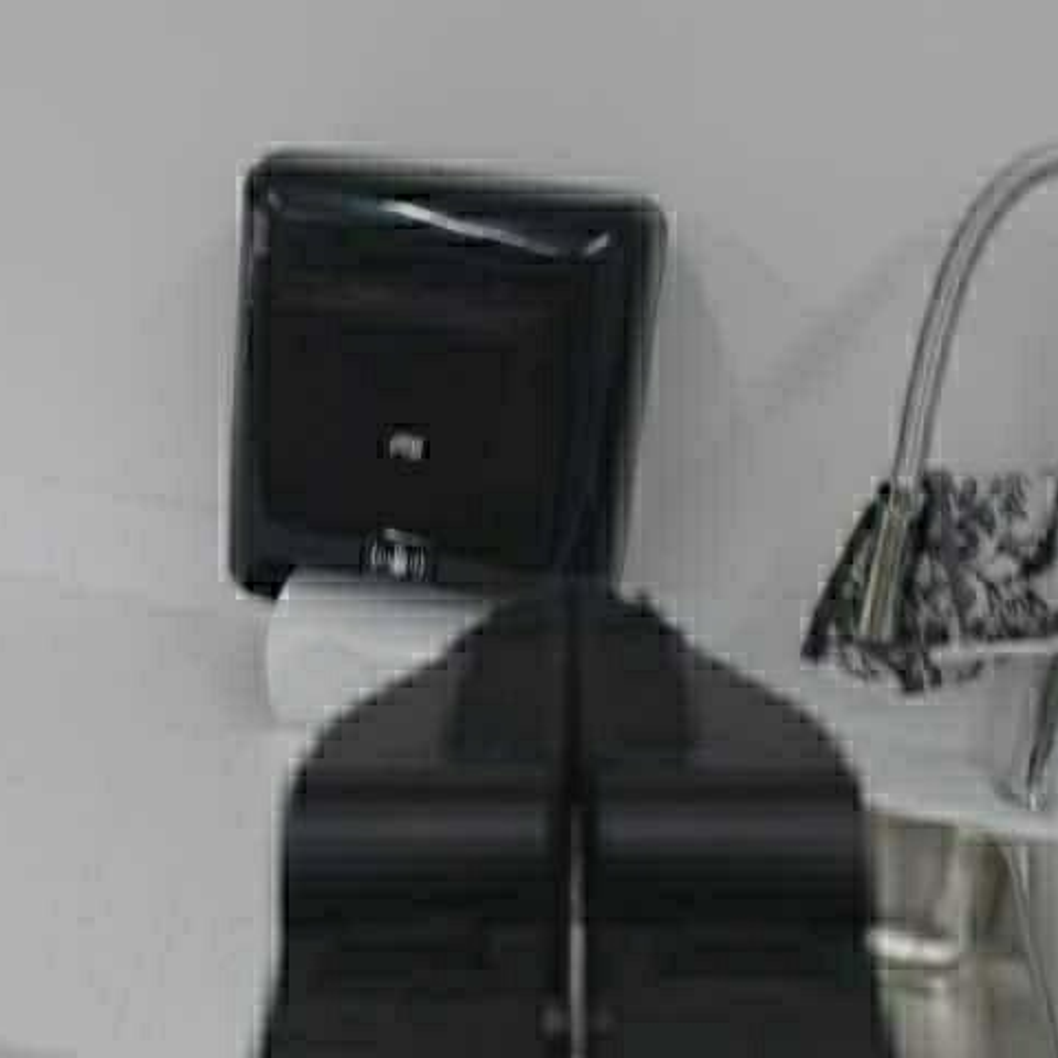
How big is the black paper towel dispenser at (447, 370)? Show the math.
Actual span ≈ 28.8 cm
Endpoints: (437, 580), (457, 172)
Span in pixels = √((457 - 437)² + (580 - 172)²) = 408 px
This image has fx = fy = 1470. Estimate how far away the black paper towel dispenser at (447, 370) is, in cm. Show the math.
Distance from the camera = focal length · actual span / span in pixels = 1470 · 28.8 / 408 = 103.8 cm
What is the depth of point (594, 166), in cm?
112.0
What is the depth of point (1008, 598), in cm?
103.5
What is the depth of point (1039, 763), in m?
1.12
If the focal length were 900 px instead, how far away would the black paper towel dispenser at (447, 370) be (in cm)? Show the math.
Distance from the camera = focal length · actual span / span in pixels = 900 · 28.8 / 408 = 63.5 cm
